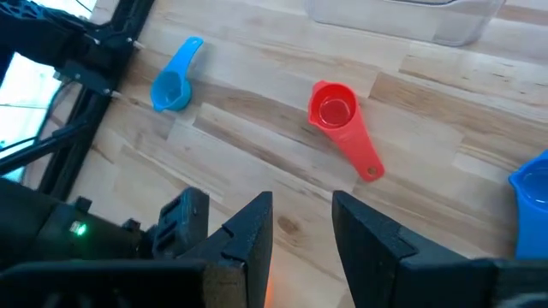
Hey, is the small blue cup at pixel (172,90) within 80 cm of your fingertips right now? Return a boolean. True
